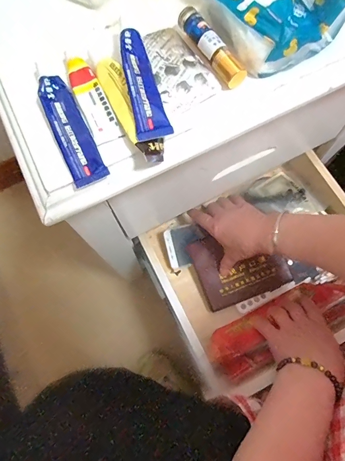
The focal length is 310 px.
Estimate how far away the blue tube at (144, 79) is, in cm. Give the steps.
Endpoints: (121, 31), (158, 138)
Physical span ≈ 9.2 cm
Apparent span = sqrt((158 - 121)^2 + (138 - 31)^2) = 113 px
Distance = focal length * physical span / apparent span = 310 * 9.2 / 113 = 25.2 cm
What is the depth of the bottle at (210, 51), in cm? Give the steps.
Endpoints: (182, 10), (240, 84)
Physical span ≈ 8.1 cm
Apparent span = sqrt((240 - 182)^2 + (84 - 10)^2) = 94 px
Distance = focal length * physical span / apparent span = 310 * 8.1 / 94 = 26.7 cm
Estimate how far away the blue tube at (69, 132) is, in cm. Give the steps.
Endpoints: (45, 75), (93, 183)
Physical span ≈ 9.6 cm
Apparent span = sqrt((93 - 45)^2 + (183 - 75)^2) = 118 px
Distance = focal length * physical span / apparent span = 310 * 9.6 / 118 = 25.2 cm
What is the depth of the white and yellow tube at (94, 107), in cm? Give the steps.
Endpoints: (73, 57), (110, 141)
Physical span ≈ 7.8 cm
Apparent span = sqrt((110 - 73)^2 + (141 - 57)^2) = 92 px
Distance = focal length * physical span / apparent span = 310 * 7.8 / 92 = 26.3 cm
